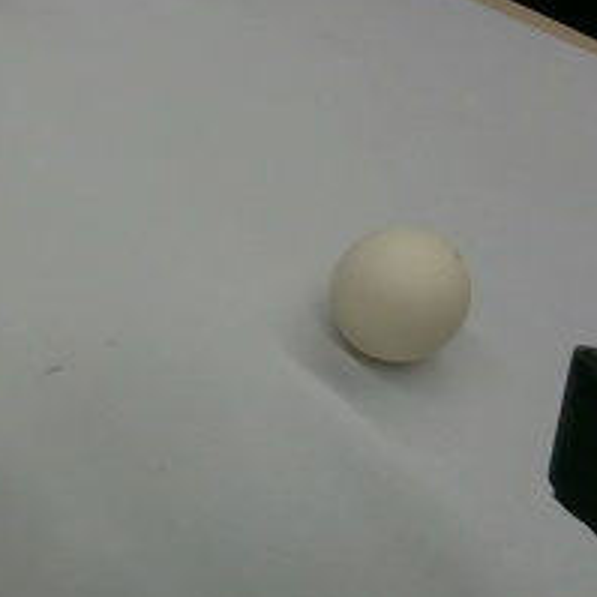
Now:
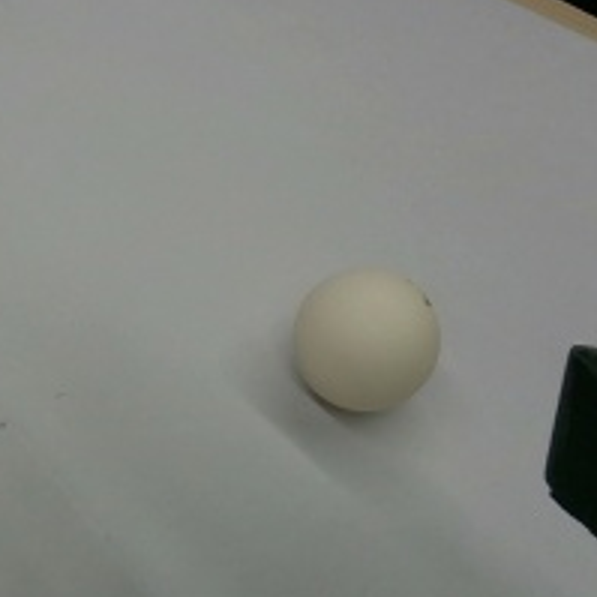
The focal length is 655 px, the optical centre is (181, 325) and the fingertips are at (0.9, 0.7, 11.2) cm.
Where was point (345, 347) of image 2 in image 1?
[382, 296]
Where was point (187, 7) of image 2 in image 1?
[209, 13]
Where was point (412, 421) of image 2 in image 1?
[444, 373]
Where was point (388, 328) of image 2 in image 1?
[422, 278]
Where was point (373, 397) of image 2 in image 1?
[408, 346]
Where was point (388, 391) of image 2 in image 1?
[422, 340]
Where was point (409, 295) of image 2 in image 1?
[440, 248]
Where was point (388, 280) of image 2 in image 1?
[421, 235]
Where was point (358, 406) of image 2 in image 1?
[393, 356]
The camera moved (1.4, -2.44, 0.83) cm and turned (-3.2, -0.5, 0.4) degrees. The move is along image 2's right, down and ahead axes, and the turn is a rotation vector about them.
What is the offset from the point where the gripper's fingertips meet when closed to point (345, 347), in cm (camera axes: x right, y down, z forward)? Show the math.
Same point in image 1: (382, 296)
Lens distortion: small
Corrected for the turn = (382, 296) rotated by (3.2, 0.5, -0.4) degrees = (389, 258)
Shift in y = 258 − 347 = -89 px
Pixels from centre = 258 − 325 = -67 px
Depth = (focal length × move down − pixels from centre × move ahead) ÷ shift = (655 × (-2.44) − (-67) × 0.83) ÷ (-89) = (-1598.2 − (-55.61)) ÷ (-89) = -1542.59 ÷ (-89) = 17.3 cm
Right of the camera = (x − centre x) × depth ÷ focal length = (345 − 181) × 17.3 ÷ 655 = 4.3 cm
Down from the camera = (y − centre y) × depth ÷ focal length = (347 − 325) × 17.3 ÷ 655 = 0.6 cm
From the fingertips = (right, down, depth) − fingertips = (4.3, 0.6, 17.3) − (0.9, 0.7, 11.2) = (3.4, -0.1, 6.1) cm
Between the fingers? no
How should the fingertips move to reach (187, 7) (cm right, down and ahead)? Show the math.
Same point in image 1: (209, 13)
Lens distortion: small
Corrected for the turn = (209, 13) rotated by (3.2, 0.5, -0.4) degrees = (213, -34)
Shift in y = -34 − 7 = -41 px
Pixels from centre = -34 − 325 = -359 px
Depth = (focal length × move down − pixels from centre × move ahead) ÷ shift = (655 × (-2.44) − (-359) × 0.83) ÷ (-41) = (-1598.2 − (-297.97)) ÷ (-41) = -1300.23 ÷ (-41) = 31.7 cm
Right of the camera = (x − centre x) × depth ÷ focal length = (187 − 181) × 31.7 ÷ 655 = 0.3 cm
Down from the camera = (y − centre y) × depth ÷ focal length = (7 − 325) × 31.7 ÷ 655 = -15.4 cm
From the fingertips = (right, down, depth) − fingertips = (0.3, -15.4, 31.7) − (0.9, 0.7, 11.2) = (-0.6, -16.1, 20.5) cm
Between the fingers? no
